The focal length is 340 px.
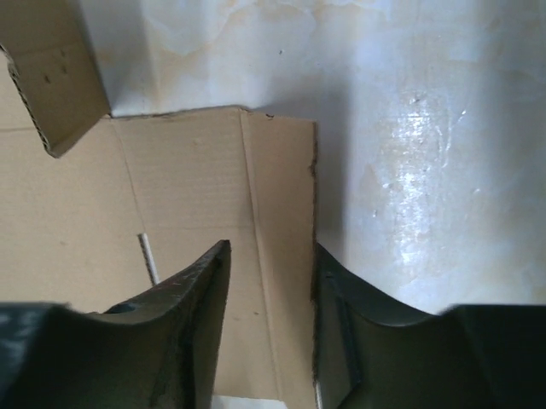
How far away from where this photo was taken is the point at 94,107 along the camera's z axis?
5.55 inches

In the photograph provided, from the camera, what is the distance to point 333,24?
12.8cm

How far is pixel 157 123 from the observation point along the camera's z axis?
155mm

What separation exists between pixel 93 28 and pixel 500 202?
0.191m

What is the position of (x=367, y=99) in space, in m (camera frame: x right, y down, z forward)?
(0.039, -0.044, 0.136)

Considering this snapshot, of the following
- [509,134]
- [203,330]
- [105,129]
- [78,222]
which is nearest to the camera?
[203,330]

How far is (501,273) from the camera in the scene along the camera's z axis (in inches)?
6.12

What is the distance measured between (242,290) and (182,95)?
10.4 centimetres

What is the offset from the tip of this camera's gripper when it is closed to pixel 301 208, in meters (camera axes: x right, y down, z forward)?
(0.017, -0.020, 0.008)

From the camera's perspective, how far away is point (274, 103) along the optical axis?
0.143 meters

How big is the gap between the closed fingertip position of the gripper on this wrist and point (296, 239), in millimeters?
22

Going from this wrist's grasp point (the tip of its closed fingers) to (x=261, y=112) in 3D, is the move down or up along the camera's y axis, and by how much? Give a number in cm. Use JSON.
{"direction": "up", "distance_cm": 6.1}

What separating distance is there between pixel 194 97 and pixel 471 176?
0.124 metres

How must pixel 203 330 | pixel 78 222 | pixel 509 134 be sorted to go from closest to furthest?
pixel 203 330, pixel 509 134, pixel 78 222

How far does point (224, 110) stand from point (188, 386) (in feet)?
0.365

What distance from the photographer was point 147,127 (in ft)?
0.512

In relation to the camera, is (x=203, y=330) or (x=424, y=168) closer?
(x=203, y=330)

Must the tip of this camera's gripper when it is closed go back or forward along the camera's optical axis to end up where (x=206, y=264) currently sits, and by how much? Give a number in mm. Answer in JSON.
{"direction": "back", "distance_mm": 41}

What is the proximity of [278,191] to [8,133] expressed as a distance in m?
0.142

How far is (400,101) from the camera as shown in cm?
13.5

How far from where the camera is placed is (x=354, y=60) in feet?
0.431

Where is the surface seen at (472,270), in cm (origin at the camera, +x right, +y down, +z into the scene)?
(9.5, 3.0, 15.7)

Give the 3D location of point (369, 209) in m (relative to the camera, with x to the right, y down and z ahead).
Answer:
(0.045, 0.001, 0.154)

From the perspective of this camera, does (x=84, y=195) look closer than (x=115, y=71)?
No

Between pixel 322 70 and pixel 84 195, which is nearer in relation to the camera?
pixel 322 70

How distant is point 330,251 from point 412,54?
93 mm

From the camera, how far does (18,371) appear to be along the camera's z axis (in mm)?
29
